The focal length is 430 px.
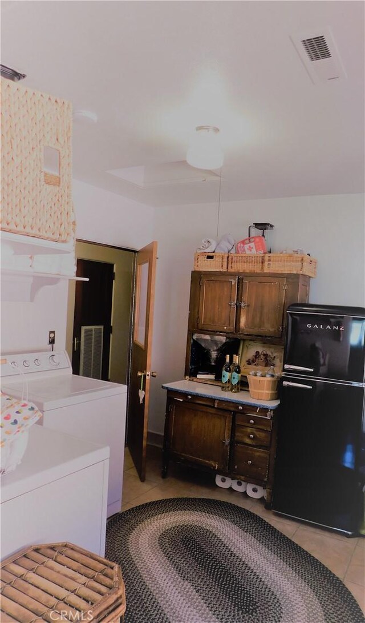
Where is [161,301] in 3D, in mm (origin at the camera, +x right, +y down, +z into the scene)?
(-227, -103, 4613)

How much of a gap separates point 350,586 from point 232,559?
26.4 inches

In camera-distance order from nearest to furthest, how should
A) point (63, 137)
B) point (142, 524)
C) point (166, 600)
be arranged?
1. point (63, 137)
2. point (166, 600)
3. point (142, 524)

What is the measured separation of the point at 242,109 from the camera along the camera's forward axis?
7.00 feet

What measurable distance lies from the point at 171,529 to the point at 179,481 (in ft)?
2.59

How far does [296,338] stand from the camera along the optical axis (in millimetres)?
3152

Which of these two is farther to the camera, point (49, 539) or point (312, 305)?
point (312, 305)

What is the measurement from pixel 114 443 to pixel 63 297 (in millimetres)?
1272

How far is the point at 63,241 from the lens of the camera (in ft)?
3.98

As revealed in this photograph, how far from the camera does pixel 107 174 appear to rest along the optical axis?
3393 millimetres

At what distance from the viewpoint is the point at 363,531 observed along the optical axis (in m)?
2.98

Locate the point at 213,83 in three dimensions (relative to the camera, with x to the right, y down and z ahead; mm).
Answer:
(135, -989, 1882)

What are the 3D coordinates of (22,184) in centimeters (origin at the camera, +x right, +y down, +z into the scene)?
(-40, -32, 109)

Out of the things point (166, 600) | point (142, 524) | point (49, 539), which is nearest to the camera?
point (49, 539)

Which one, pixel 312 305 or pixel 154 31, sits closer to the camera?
pixel 154 31

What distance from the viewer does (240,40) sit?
155 cm

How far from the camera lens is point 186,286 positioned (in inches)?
175

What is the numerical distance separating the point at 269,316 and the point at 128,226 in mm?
1689

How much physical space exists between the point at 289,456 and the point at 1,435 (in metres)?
2.36

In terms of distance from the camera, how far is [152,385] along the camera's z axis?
4.58 m

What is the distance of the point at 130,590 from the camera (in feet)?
7.50

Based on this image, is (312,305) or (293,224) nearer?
(312,305)

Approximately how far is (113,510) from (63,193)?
2.54 metres
